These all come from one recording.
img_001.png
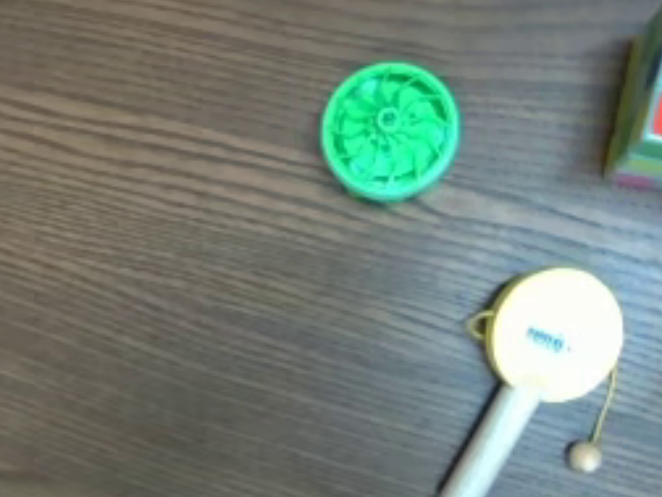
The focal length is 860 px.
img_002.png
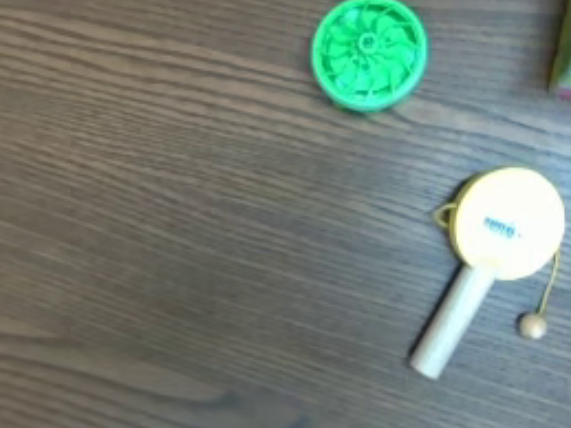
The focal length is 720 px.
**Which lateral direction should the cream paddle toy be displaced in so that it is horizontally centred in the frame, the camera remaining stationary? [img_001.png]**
left

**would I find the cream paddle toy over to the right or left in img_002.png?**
right

